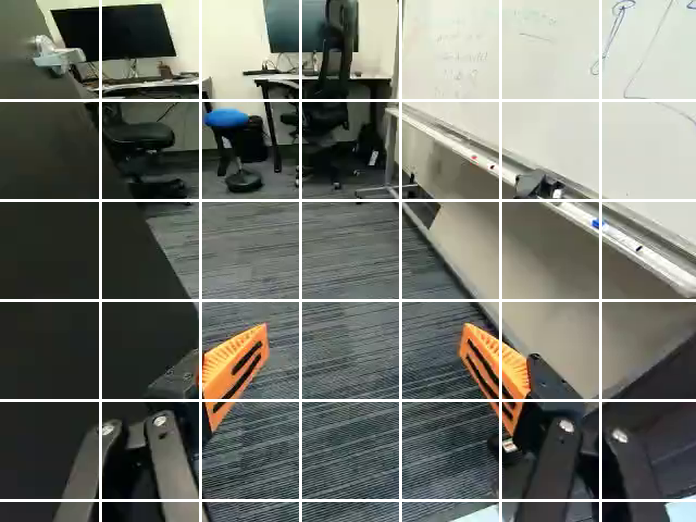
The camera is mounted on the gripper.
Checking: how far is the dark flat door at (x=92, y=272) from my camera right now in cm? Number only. 54.3
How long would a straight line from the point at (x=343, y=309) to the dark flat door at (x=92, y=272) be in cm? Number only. 93.4
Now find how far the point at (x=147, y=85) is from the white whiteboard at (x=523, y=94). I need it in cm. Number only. 277.2
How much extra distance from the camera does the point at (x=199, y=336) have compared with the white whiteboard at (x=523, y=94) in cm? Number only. 36.4
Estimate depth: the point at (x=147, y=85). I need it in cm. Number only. 208.9
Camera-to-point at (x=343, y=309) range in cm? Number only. 131.5
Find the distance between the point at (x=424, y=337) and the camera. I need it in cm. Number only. 119.9
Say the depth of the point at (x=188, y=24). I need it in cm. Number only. 227.4
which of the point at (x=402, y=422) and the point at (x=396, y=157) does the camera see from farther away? point at (x=396, y=157)
